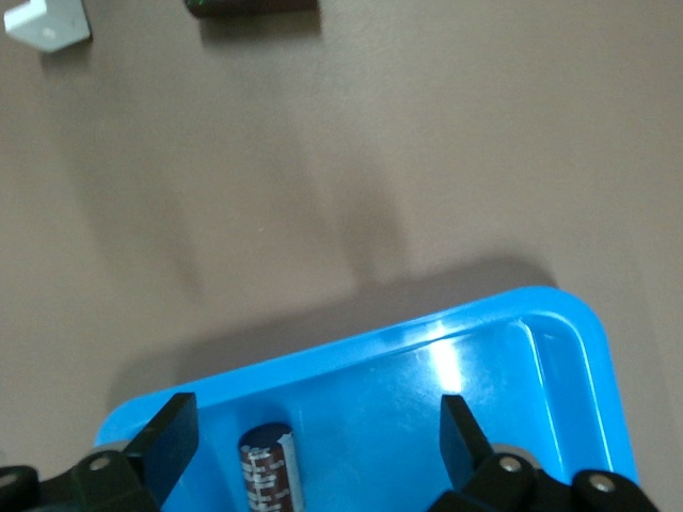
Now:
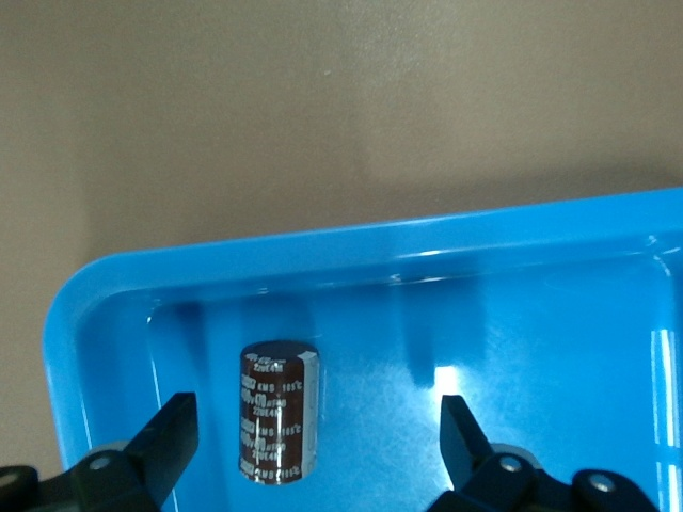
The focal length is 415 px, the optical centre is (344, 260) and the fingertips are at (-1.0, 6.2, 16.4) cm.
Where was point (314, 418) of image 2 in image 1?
[298, 480]
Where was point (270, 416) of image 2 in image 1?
[266, 488]
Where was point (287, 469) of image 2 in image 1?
out of view
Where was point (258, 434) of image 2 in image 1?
[260, 501]
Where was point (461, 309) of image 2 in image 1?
[390, 381]
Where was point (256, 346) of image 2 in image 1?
[249, 434]
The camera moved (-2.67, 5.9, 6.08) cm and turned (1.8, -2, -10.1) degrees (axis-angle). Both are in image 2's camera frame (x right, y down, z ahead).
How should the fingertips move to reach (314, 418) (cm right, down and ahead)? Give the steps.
Same point in image 1: (298, 480)
Lens distortion: small
Corrected for the turn = (298, 480) rotated by (-1.8, 2, 10.1) degrees = (272, 485)
Parallax in y = 485 - 418 = 67 px
Pixels from centre = 485 - 260 = 225 px
Depth = (focal length · move down - pixels from centre · move ahead) / parallax = (415 · 5.9 - 225 · 6.08) / 67 = (2448.5 - 1368) / 67 = 1080.5 / 67 = 16.1 cm
Right of the camera = (x - centre x) · depth / focal length = (314 - 344) · 16.1 / 415 = -1.2 cm
Down from the camera = (y - centre y) · depth / focal length = (418 - 260) · 16.1 / 415 = 6.1 cm
Offset = (right, down, depth) - fingertips = (-1.2, 6.1, 16.1) - (-1.0, 6.2, 16.4) = (-0.2, -0.1, -0.3) cm
Between the fingers? yes
